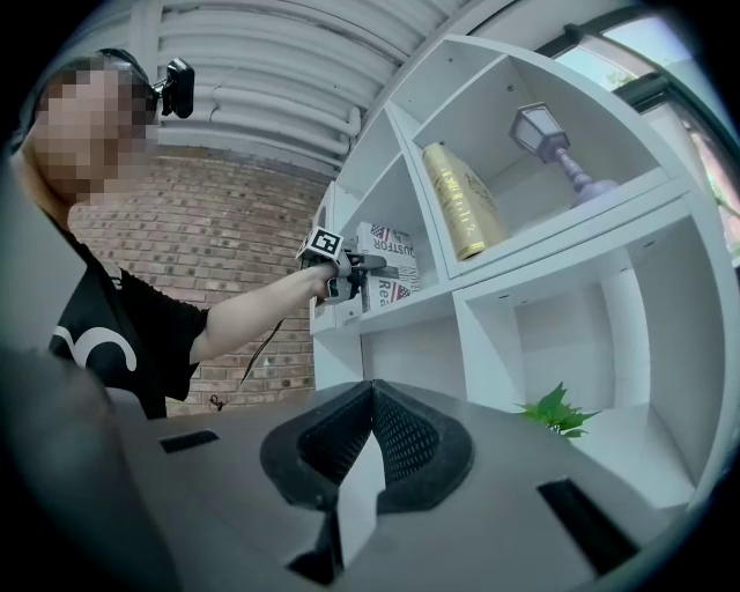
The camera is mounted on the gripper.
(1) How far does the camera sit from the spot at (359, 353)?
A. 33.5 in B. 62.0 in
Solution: A
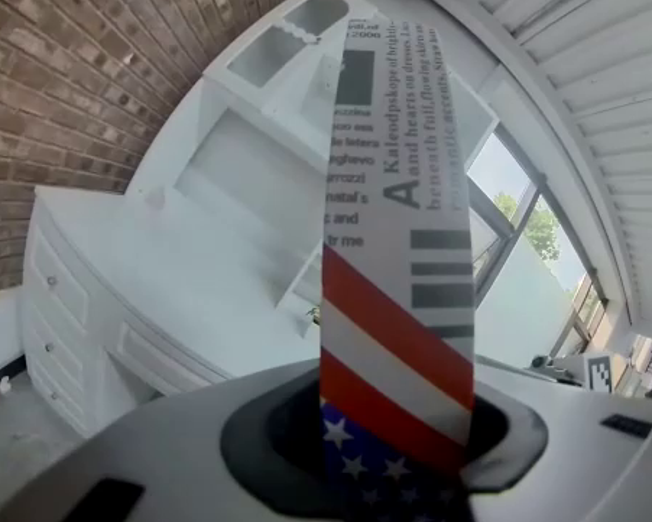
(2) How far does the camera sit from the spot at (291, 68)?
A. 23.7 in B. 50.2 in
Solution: A
